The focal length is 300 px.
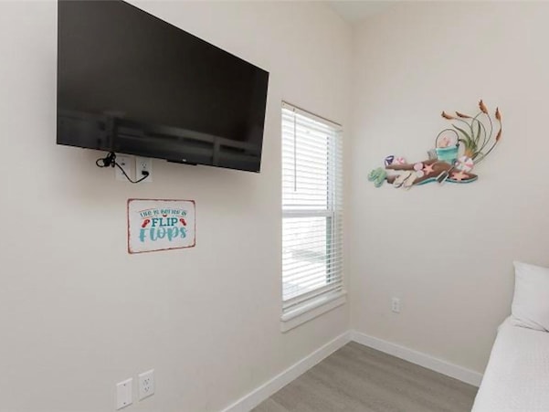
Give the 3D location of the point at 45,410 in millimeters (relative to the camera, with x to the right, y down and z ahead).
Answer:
(-881, 786, 1139)

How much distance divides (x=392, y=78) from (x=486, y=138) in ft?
2.95

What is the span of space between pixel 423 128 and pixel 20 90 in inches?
96.9

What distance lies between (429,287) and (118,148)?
7.70ft

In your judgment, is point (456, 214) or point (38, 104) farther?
point (456, 214)

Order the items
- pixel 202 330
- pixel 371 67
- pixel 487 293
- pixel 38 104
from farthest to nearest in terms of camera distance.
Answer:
pixel 371 67 > pixel 487 293 > pixel 202 330 > pixel 38 104

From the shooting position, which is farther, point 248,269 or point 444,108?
point 444,108

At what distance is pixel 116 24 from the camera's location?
111 cm

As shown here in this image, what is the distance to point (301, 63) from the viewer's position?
7.26 ft

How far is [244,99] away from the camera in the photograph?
1583mm

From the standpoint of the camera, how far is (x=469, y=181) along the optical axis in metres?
2.15

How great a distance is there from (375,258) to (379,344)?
743mm

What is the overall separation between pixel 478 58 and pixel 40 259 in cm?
282

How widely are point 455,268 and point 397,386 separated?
0.94 metres

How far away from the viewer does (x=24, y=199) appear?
3.56 ft

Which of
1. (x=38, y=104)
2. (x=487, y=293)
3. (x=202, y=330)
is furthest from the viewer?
(x=487, y=293)

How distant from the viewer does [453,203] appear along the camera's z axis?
2.23 metres

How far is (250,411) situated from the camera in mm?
1852

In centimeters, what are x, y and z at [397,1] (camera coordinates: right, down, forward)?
(101, -169, 248)

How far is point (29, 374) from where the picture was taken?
3.62ft

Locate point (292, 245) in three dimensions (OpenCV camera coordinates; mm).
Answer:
(134, 291, 2222)

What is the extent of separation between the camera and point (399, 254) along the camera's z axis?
98.7 inches

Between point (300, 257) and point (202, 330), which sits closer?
point (202, 330)
